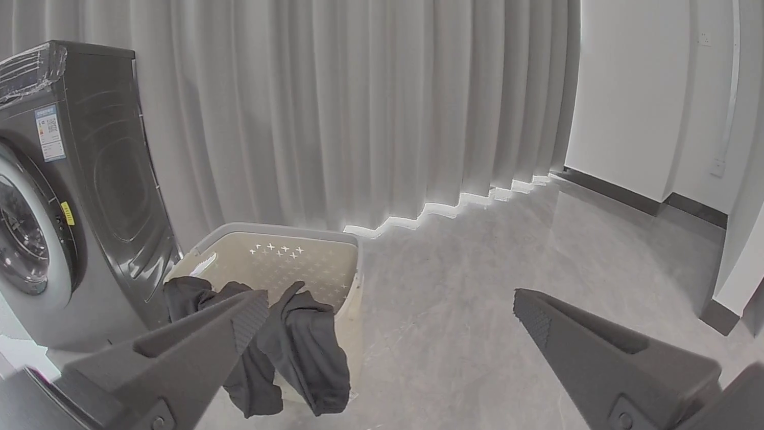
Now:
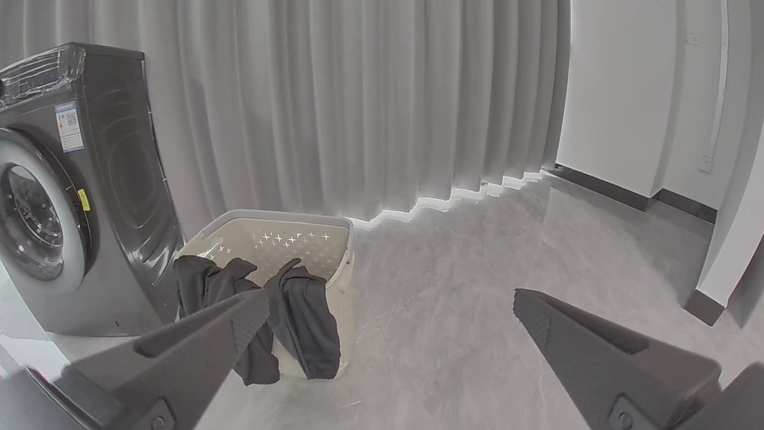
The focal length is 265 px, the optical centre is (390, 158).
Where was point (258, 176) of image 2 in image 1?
[257, 182]
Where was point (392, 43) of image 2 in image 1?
[400, 41]
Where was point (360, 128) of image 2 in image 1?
[366, 131]
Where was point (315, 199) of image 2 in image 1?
[318, 206]
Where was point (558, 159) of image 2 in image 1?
[566, 162]
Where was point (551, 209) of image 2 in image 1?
[561, 214]
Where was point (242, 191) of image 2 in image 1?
[240, 197]
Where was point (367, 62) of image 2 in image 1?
[374, 61]
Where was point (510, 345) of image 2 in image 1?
[527, 364]
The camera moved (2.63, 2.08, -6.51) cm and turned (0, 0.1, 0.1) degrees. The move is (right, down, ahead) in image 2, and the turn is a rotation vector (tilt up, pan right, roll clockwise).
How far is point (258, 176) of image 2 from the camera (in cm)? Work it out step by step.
In image 1: (257, 182)
Lens distortion: too large to triangulate
Estimated depth ≈ 103.9 cm
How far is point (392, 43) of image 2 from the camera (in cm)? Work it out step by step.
In image 1: (400, 41)
Lens distortion: small
Without the rotation = (400, 41) rotated by (0, -0.1, -0.1) degrees = (399, 41)
Disparity in x = 399 - 392 = 7 px, too small to triangulate
Estimated depth ≈ 107.6 cm
